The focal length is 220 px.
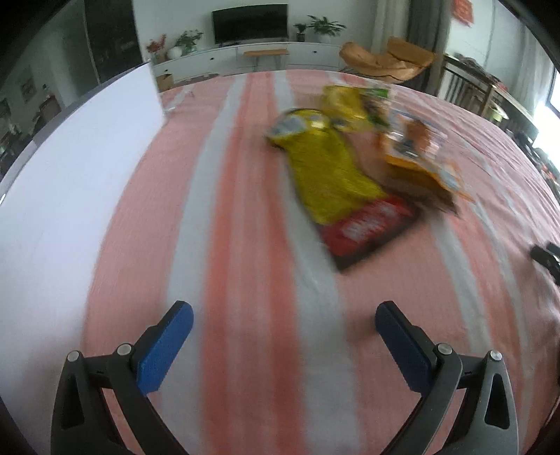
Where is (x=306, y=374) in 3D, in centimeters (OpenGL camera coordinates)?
(1.3, -7.1, -9.8)

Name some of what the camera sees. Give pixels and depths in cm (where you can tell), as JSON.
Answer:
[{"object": "yellow-green packet", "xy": [354, 104], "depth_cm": 23.1}, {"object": "long yellow-and-red packet", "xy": [335, 189], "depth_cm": 14.4}, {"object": "white board", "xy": [70, 182]}, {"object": "orange packet", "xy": [416, 154], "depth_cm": 17.0}]

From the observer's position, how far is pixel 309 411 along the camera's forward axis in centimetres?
8.6

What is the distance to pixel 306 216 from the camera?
15.4cm

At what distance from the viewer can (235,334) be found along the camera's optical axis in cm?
11.0

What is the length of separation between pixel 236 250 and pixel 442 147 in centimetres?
30.0

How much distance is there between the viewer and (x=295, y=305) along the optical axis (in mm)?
120

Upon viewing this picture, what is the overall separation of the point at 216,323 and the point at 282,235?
0.233 ft

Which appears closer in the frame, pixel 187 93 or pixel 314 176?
pixel 314 176

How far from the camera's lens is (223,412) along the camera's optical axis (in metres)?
0.09

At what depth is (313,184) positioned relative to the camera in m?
0.16

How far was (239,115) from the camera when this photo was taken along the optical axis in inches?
9.68

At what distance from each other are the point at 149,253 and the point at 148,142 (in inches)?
6.72

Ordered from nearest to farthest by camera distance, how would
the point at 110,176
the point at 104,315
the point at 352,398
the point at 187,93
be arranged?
the point at 352,398
the point at 104,315
the point at 110,176
the point at 187,93

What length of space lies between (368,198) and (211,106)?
0.908 ft

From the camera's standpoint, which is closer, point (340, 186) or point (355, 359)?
point (355, 359)

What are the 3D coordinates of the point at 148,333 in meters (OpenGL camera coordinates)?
(-0.059, -0.041, -0.075)

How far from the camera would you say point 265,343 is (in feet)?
0.35
